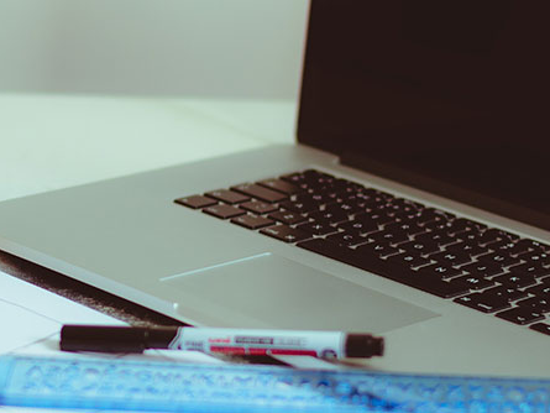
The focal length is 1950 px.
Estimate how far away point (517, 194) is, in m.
1.004
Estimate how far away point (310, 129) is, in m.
1.106
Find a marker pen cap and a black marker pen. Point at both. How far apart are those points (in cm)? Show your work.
Marker pen cap: at (113, 339), depth ≈ 83.0 cm
Black marker pen: at (220, 340), depth ≈ 81.8 cm
Gap across the image ≈ 4.5 cm
Depth gap = 83.0 − 81.8 = 1.2 cm
Total distance = √(gap across the image² + depth gap²) = √(4.5² + 1.2²) = 4.7 cm
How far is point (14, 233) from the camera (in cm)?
94.1
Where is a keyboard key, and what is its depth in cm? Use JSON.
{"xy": [385, 268], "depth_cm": 91.0}
